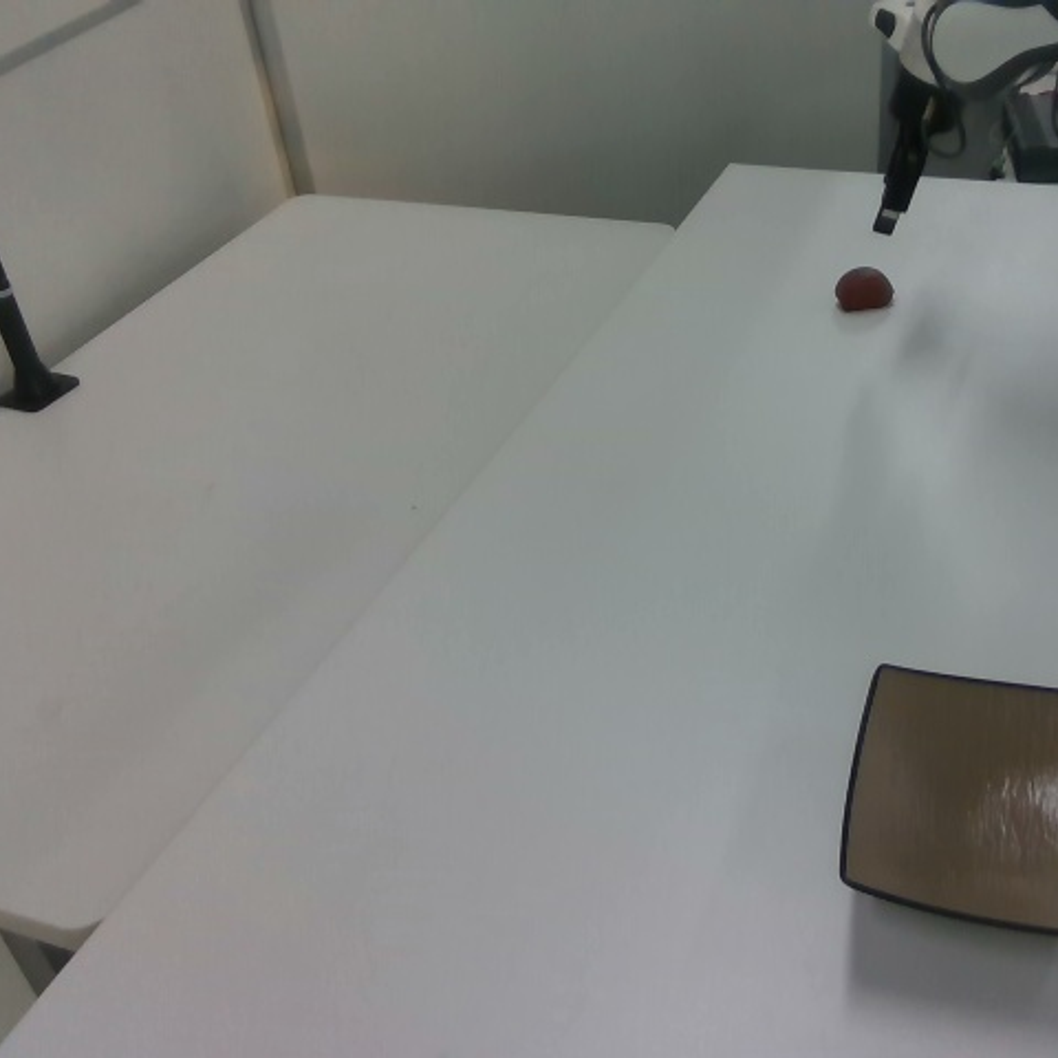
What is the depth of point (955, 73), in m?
1.171
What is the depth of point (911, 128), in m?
1.353
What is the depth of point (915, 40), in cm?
129.4
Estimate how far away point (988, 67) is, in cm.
114.9
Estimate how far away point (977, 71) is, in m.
1.156
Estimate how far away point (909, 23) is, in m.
1.302
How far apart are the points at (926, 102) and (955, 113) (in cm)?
3.5
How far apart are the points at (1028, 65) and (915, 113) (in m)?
0.216
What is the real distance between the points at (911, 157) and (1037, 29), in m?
0.246
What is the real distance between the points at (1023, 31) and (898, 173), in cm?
25.1
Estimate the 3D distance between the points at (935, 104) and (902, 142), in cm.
6.4
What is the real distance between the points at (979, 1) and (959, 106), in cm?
20.7
